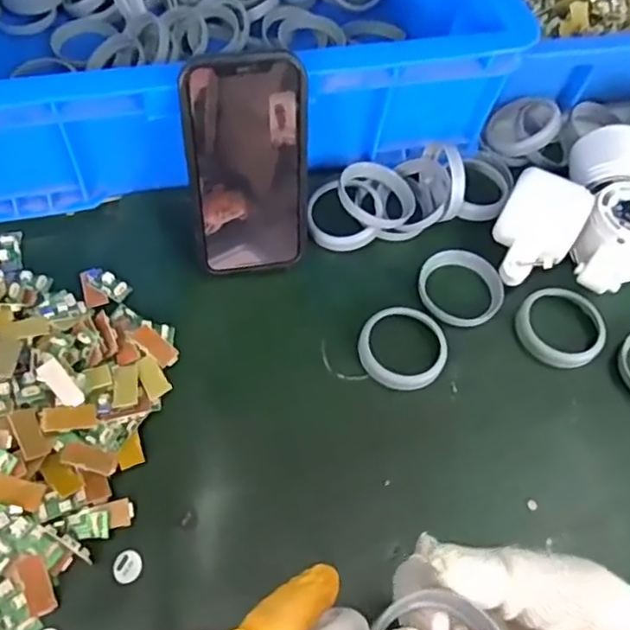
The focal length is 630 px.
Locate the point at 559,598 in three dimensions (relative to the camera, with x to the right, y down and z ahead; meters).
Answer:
(0.096, 0.112, 0.257)

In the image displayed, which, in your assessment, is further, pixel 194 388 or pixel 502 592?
pixel 194 388

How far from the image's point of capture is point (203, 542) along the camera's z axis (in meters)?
0.360

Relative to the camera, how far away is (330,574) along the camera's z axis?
10.27 inches

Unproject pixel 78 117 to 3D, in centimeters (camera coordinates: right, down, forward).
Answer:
(-15.1, -12.6, 39.5)

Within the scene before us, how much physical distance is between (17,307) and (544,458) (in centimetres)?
36.1

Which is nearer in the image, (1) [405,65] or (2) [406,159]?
(1) [405,65]

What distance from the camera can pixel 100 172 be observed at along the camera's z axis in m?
0.451

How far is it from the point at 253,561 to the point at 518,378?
0.213m

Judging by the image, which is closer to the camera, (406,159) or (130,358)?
(130,358)

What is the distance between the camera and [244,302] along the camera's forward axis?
1.438 feet

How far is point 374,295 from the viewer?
463 millimetres

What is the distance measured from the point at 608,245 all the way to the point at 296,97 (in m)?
0.238

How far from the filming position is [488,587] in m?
0.250

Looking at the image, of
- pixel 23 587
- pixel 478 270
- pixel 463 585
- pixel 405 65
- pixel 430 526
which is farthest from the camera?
pixel 478 270

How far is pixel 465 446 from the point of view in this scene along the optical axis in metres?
0.413

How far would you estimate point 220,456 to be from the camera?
385mm

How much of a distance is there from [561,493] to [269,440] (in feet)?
0.613

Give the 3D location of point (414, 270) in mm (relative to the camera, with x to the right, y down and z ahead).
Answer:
(73, -33, 472)

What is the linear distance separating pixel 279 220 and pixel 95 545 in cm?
23.5

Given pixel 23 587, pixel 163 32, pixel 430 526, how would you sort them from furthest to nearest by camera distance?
pixel 163 32 → pixel 430 526 → pixel 23 587

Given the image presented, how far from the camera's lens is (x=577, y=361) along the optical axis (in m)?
0.443

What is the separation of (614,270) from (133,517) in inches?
13.98
